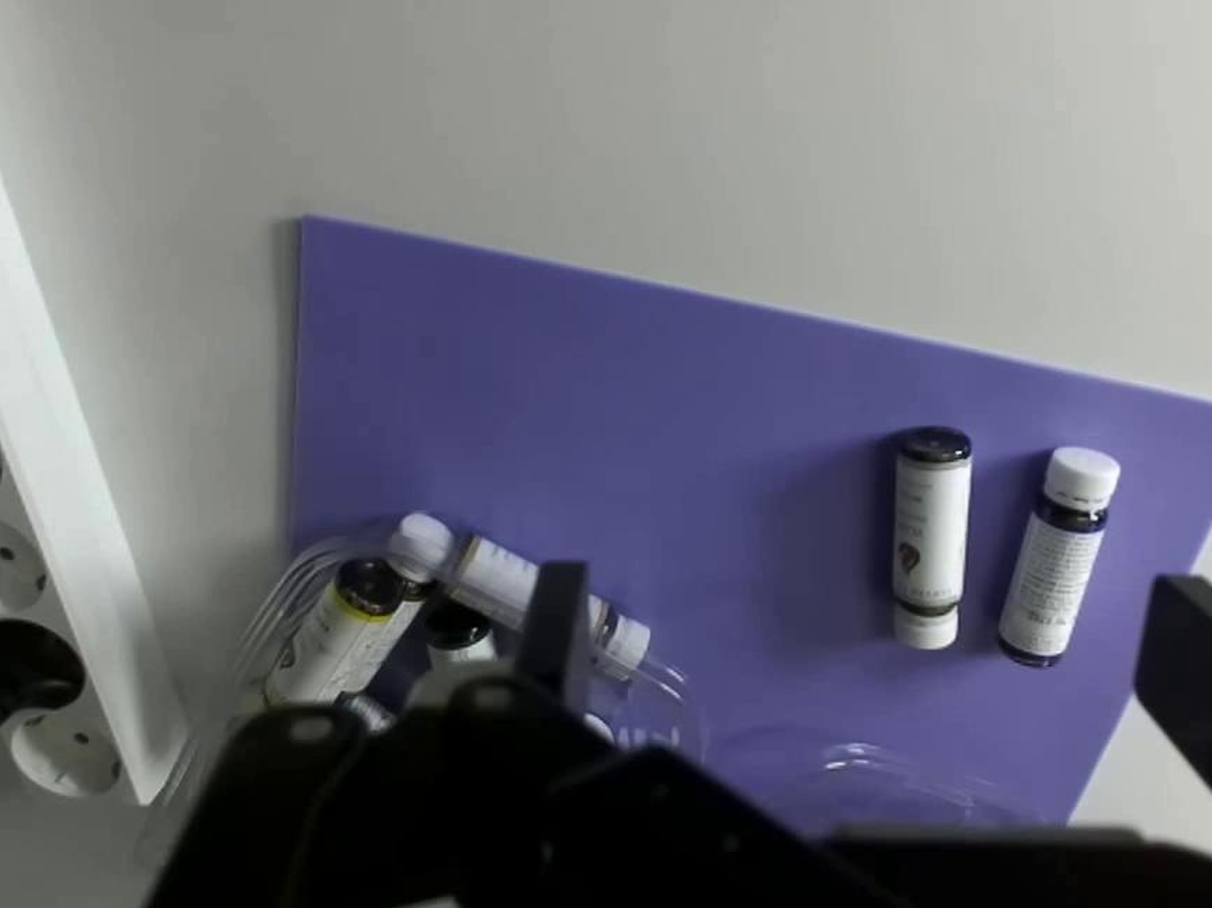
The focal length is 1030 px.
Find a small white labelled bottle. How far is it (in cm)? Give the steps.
Pixel: (1062, 539)
Opposite edges: (1025, 664), (1089, 449)
Span in pixels = √((1089 − 1025)² + (664 − 449)²) = 224 px
Actual span ≈ 8.0 cm
Depth = focal length × actual span ÷ span in pixels = 1030 × 8.0 ÷ 224 = 36.8 cm
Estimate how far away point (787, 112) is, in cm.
30.8
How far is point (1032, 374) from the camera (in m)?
0.342
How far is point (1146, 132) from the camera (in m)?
0.307
